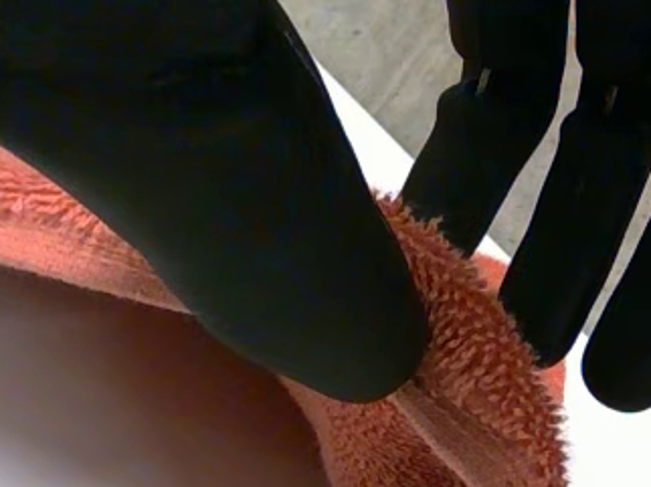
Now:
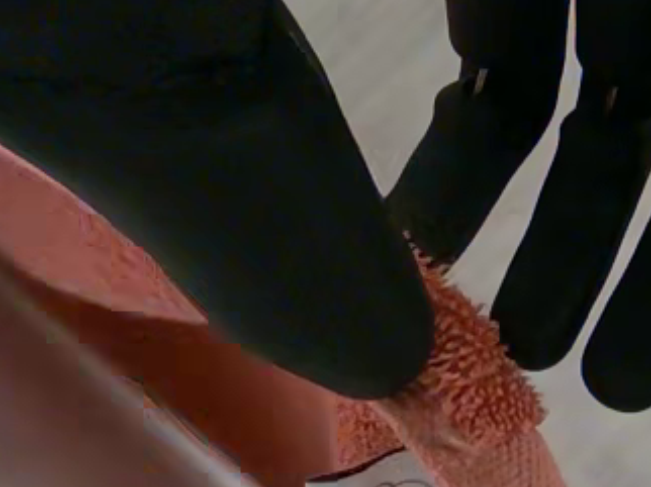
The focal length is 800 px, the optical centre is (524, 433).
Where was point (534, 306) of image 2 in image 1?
on the gripper
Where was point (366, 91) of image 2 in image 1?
out of view
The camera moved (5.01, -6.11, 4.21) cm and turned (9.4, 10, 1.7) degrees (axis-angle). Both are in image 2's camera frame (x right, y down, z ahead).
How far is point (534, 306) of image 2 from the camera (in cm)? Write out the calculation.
Match in image 1: it moves with the camera, so can't triangulate
Depth ≈ 13.4 cm
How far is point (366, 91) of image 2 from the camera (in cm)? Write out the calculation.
Match in image 1: out of view, so can't triangulate
Depth ≈ 53.7 cm
